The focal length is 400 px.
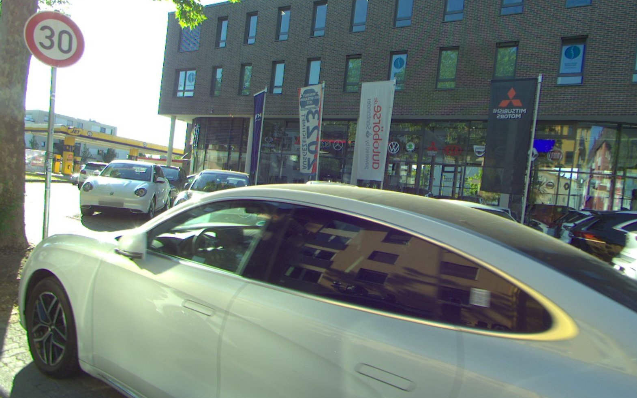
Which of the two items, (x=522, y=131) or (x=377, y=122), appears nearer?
(x=522, y=131)

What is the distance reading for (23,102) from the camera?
16.5 ft

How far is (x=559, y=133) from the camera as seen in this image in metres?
20.4

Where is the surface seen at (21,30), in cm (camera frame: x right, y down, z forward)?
(-301, -164, 390)

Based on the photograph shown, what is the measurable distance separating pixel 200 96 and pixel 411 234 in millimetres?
27823

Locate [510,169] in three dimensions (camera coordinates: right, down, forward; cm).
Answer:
(672, -99, 1432)

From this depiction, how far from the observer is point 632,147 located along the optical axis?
21.4 m

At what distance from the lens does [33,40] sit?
420cm

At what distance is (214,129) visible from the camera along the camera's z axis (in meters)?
27.5

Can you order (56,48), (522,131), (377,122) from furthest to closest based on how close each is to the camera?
(377,122), (522,131), (56,48)

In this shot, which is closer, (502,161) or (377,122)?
(502,161)

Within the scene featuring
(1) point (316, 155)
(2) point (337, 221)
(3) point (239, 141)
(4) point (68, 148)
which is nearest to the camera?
(2) point (337, 221)

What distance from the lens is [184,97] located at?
28179 millimetres

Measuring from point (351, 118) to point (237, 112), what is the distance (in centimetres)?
778

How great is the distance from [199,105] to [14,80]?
23239 millimetres

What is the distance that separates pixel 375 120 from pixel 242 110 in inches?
452

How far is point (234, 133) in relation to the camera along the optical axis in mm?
26642

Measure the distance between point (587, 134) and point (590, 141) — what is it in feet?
3.06

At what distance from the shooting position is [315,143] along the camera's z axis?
60.6 ft

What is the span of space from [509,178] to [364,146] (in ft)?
18.6

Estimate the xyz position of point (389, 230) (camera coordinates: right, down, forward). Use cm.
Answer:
(30, 13, 172)

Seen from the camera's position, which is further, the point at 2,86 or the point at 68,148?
the point at 68,148

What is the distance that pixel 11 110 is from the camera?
15.8ft
